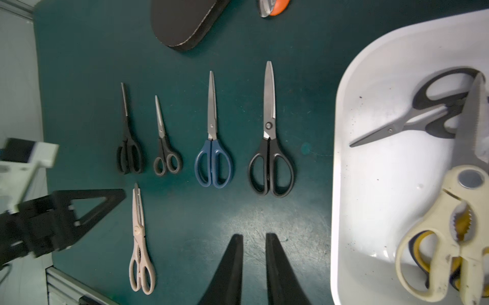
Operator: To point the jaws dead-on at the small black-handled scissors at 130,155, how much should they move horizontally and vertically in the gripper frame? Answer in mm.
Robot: Left by 239 mm, down by 75 mm.
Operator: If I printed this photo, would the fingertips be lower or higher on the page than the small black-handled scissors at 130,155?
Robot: Lower.
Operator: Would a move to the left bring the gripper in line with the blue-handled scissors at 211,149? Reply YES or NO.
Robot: YES.
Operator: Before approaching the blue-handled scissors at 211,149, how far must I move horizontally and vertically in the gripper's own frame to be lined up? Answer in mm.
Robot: Left by 57 mm, down by 32 mm.
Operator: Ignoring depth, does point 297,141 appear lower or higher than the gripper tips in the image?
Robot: Higher.
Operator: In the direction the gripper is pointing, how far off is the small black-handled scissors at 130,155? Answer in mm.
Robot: About 241 mm.
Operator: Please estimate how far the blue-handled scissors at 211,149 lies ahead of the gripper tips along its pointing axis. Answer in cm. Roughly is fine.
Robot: About 18 cm.
